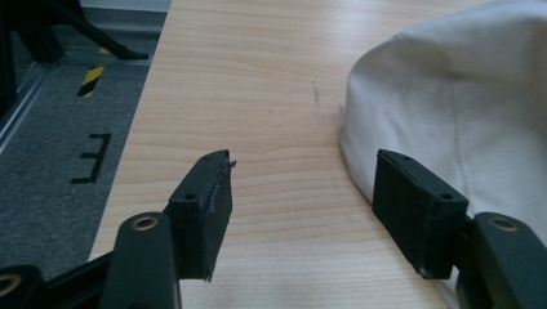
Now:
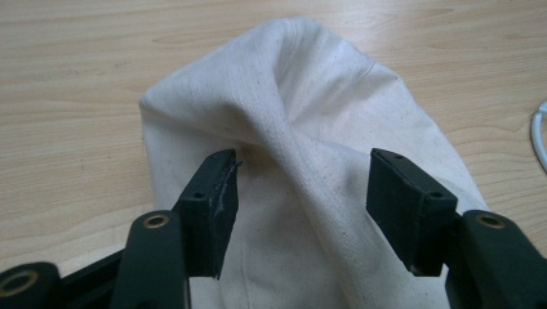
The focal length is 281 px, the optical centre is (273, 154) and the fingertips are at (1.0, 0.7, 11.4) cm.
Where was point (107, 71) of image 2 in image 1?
[278, 50]
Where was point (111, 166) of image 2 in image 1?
[294, 114]
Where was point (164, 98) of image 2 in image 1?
[435, 29]
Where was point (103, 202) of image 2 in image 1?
[292, 139]
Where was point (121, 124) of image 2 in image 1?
[296, 87]
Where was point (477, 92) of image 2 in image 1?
out of view
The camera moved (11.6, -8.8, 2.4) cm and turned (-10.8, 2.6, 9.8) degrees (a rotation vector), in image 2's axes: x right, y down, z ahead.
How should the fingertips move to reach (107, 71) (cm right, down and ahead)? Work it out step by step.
In image 1: (278, 50)
Lens distortion: small
Corrected for the turn = (278, 50) rotated by (10.8, -2.6, -9.8) degrees = (241, -14)
Parallax in x = 241 - 107 = 134 px
Pixels from centre = 241 - 273 = -32 px
Depth = (focal length * move right - pixels from centre * move ahead) / parallax = (281 * 11.6 - (-32) * 2.4) / 134 = (3259.6 - (-76.8)) / 134 = 3336.4 / 134 = 24.9 cm
Right of the camera ~ -14.9 cm
Down from the camera ~ -7.5 cm
From the fingertips = (right, down, depth) - fingertips = (-14.9, -7.5, 24.9) - (1.0, 0.7, 11.4) = (-15.9, -8.2, 13.5) cm
Would the fingertips close on that exact spot? no
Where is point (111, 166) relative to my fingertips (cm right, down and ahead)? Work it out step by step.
In image 1: (294, 114)
Lens distortion: small
Corrected for the turn = (294, 114) rotated by (10.8, -2.6, -9.8) degrees = (270, 56)
Parallax in x = 270 - 111 = 159 px
Pixels from centre = 270 - 273 = -3 px
Depth = (focal length * move right - pixels from centre * move ahead) / parallax = (281 * 11.6 - (-3) * 2.4) / 159 = (3259.6 - (-7.2)) / 159 = 3266.8 / 159 = 20.5 cm
Right of the camera = (x - centre x) * depth / focal length = (111 - 273) * 20.5 / 281 = -11.8 cm
Down from the camera = (y - centre y) * depth / focal length = (166 - 154) * 20.5 / 281 = 0.9 cm
From the fingertips = (right, down, depth) - fingertips = (-11.8, 0.9, 20.5) - (1.0, 0.7, 11.4) = (-12.8, 0.2, 9.1) cm
Would the fingertips close on that exact spot? no
